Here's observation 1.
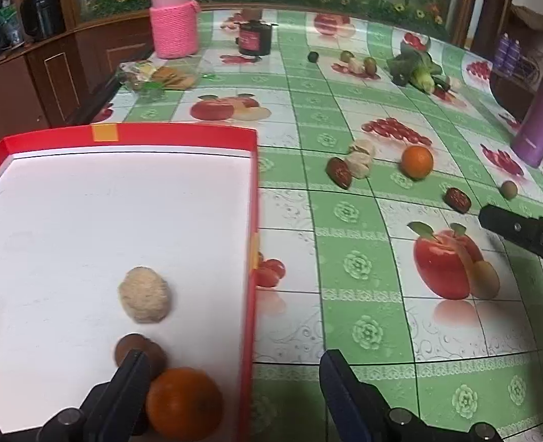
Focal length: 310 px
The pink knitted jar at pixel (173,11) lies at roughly 16 inches from the camera.
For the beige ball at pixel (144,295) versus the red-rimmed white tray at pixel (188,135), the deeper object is the red-rimmed white tray.
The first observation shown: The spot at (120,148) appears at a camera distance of 10 inches.
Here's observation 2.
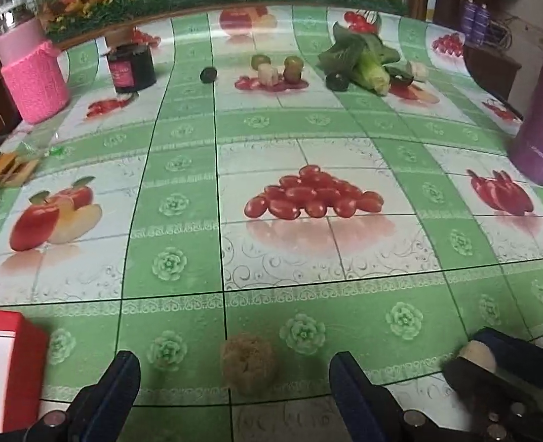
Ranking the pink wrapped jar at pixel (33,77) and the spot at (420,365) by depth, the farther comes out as the pink wrapped jar at pixel (33,77).
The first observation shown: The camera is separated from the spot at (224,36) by 23 inches.
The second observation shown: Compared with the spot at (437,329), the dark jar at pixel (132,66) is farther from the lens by 7 inches.
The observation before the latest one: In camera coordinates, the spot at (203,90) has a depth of 15 inches.
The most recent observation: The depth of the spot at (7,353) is 5 inches.
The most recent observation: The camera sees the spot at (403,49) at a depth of 19 inches.
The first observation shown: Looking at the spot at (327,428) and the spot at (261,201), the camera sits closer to the spot at (327,428).
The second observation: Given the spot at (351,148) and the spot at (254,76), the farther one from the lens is the spot at (254,76).
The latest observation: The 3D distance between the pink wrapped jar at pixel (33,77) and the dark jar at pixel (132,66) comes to 5 inches.
